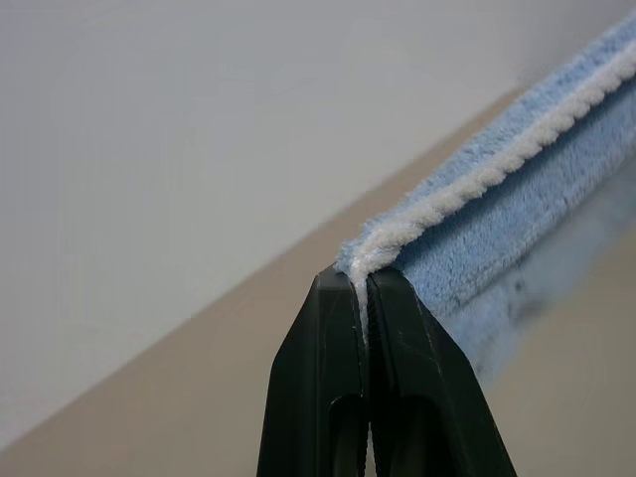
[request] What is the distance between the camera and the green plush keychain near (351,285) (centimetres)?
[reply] not visible
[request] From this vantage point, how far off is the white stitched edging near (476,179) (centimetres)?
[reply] 9.5
